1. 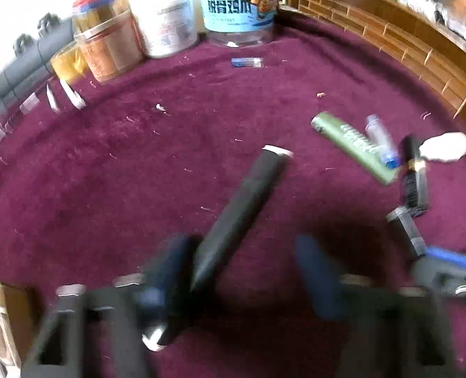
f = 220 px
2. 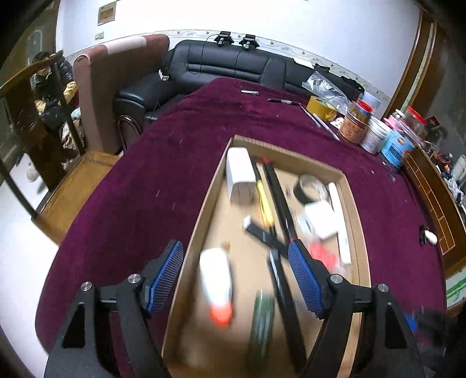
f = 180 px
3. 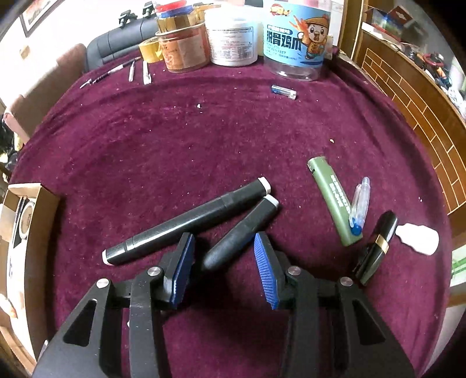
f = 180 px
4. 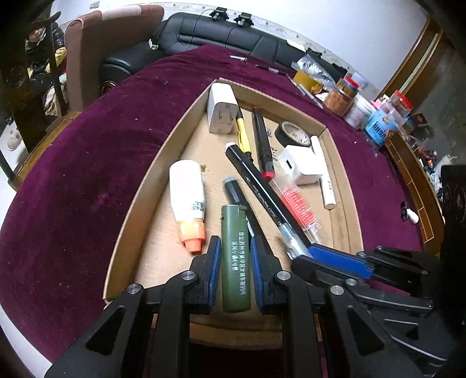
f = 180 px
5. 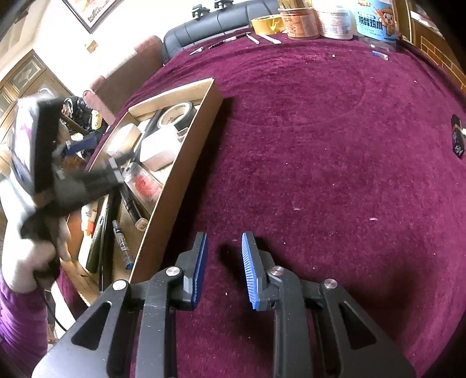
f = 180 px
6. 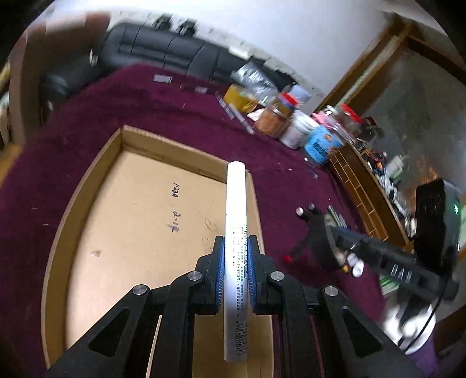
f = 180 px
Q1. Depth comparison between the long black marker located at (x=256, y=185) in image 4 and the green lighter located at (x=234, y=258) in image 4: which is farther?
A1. long black marker

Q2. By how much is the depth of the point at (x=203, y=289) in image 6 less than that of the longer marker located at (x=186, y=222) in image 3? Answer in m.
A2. 0.055

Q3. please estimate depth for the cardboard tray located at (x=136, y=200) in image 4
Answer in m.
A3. 0.099

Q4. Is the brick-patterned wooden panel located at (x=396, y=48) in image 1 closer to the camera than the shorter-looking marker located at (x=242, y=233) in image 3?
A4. nope

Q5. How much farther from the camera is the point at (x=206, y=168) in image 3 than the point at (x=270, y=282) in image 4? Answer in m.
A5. 0.080

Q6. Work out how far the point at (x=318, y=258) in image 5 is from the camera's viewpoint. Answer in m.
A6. 0.103

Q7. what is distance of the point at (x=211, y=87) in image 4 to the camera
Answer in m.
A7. 0.190

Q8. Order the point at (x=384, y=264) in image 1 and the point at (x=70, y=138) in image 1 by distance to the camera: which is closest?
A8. point at (x=384, y=264) in image 1

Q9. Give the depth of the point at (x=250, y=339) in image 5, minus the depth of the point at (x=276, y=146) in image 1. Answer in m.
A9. -0.065

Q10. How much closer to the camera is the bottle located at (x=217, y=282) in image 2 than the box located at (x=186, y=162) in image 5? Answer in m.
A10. 0.025

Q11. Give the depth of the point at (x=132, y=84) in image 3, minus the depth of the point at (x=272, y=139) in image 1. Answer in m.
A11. 0.095

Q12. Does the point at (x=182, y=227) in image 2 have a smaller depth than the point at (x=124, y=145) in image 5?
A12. yep

